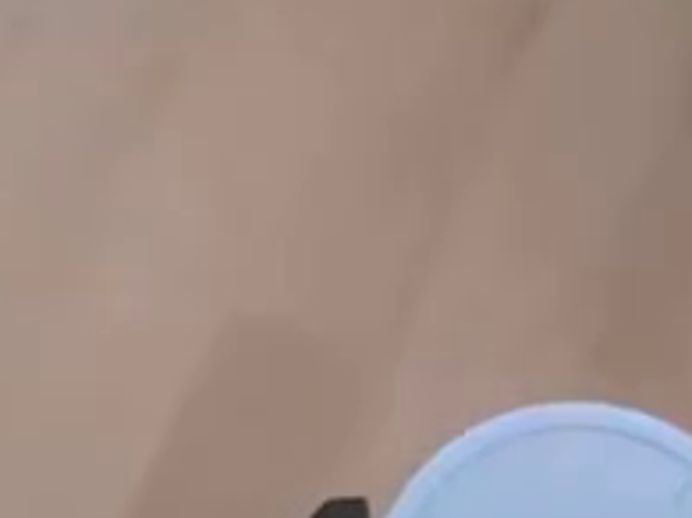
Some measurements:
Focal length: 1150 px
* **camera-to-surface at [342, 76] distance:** 35 cm
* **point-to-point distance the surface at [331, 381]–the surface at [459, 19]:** 12 cm
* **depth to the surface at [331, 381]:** 30 cm
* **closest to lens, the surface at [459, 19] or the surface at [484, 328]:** the surface at [484, 328]
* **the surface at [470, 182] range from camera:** 33 cm
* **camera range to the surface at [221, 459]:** 29 cm
